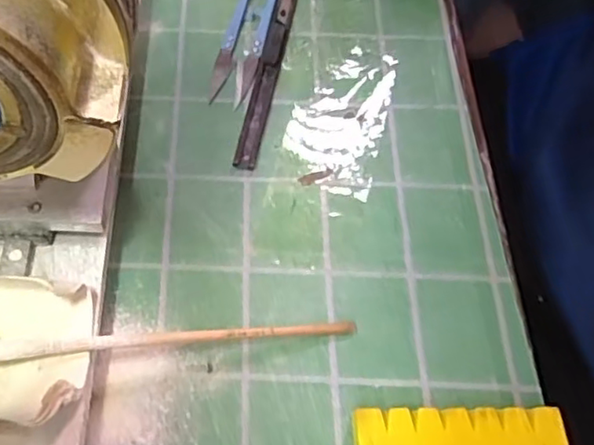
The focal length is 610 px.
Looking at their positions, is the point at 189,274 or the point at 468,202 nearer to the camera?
the point at 189,274

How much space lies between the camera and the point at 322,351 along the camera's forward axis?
281mm

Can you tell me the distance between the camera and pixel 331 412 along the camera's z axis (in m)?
0.272

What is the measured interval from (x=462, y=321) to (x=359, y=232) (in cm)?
6.0

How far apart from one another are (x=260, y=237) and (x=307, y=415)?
0.269 feet

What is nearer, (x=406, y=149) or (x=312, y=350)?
(x=312, y=350)

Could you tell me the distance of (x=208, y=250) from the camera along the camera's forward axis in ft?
0.956

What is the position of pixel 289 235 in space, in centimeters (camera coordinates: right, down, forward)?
(-0.5, 0.6, 30.0)

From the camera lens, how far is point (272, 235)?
0.299m

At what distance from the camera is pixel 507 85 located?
1.459 ft

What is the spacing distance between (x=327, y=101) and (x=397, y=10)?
7.9 centimetres

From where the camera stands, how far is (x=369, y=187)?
31.4 centimetres

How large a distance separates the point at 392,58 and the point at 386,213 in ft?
0.321

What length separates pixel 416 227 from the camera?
0.308 metres

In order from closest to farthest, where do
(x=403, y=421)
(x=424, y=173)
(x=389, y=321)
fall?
(x=403, y=421), (x=389, y=321), (x=424, y=173)

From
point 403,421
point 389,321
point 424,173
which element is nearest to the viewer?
point 403,421

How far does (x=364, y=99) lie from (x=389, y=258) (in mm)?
93

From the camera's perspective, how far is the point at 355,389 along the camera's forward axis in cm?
27.6

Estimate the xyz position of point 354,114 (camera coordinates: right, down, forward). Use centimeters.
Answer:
(3.0, -5.9, 33.2)

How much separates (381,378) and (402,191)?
93mm

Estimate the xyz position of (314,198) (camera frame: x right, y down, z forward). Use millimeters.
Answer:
(8, -13, 309)

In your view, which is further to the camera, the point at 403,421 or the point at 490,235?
the point at 490,235

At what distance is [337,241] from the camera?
30.2cm
